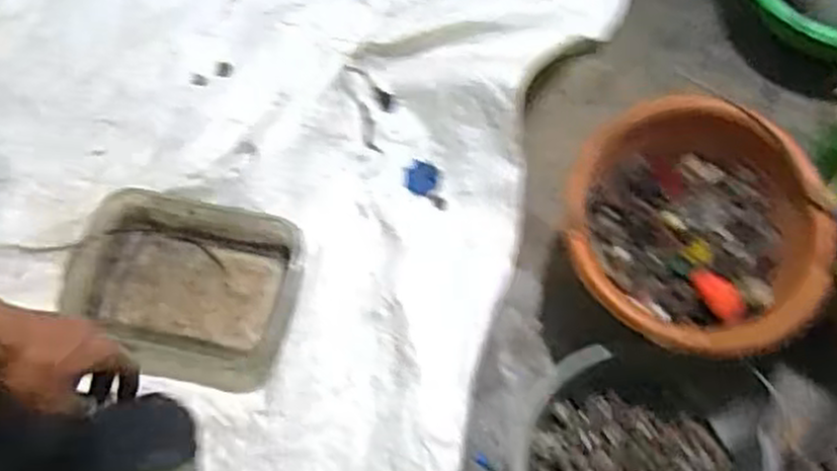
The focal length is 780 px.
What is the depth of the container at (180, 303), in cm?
89.7
